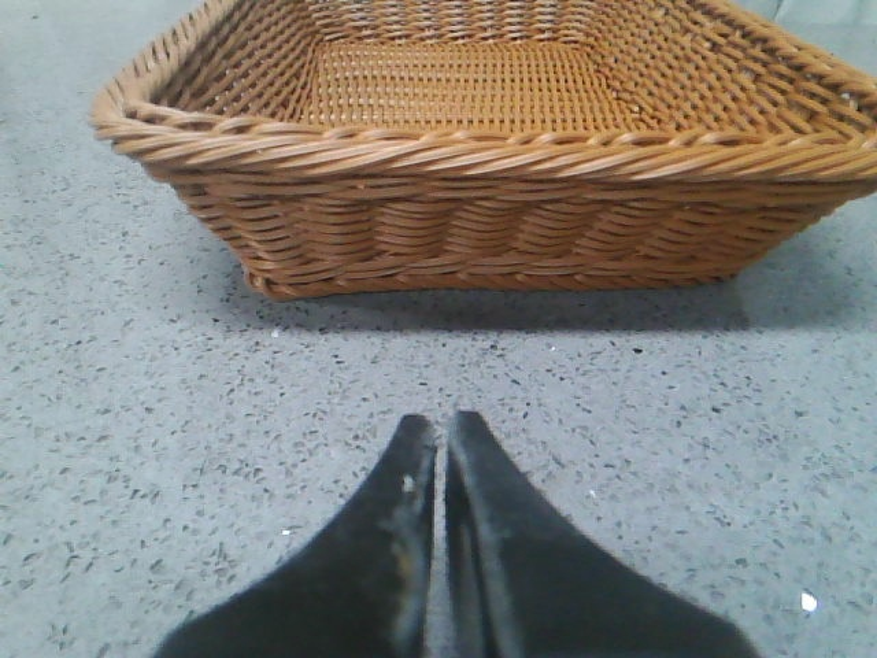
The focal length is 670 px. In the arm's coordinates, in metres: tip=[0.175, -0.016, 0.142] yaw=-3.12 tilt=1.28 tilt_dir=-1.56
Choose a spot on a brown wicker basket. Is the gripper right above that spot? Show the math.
Brown wicker basket: at (366, 144)
Spot straight below the gripper: (422, 618)
Offset right in the picture ≈ -0.019 m
Offset up in the picture ≈ 0.083 m
Picture right, in the arm's axes = (cos(yaw), sin(yaw)) = (cos(-3.12), sin(-3.12)) = (-1.000, -0.022)
Picture up, in the arm's axes = (-sin(yaw), cos(yaw)) = (0.022, -1.000)
Move = offset right · picture right + offset up · picture up = -0.019 · (-1.000, -0.022) + 0.083 · (0.022, -1.000) = (0.021, -0.083) m
New position = tip + move = (0.175, -0.016) + (0.021, -0.083) = (0.196, -0.099) m
Distance to move = √(0.021² + (-0.083)²) = 0.086 m
Lined up (within 0.02 m)? 0.086 ≥ 0.02, so no
